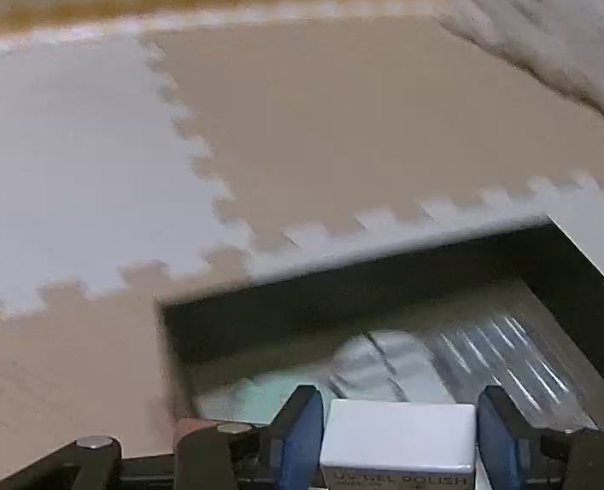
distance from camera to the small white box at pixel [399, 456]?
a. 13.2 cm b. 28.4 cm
a.
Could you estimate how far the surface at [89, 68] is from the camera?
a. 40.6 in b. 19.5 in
b.
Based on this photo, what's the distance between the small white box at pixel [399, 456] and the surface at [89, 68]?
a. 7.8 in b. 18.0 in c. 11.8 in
b.
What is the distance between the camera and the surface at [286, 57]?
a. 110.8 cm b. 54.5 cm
b.
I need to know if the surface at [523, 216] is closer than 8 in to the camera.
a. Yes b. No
b.
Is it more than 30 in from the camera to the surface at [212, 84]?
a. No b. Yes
a.
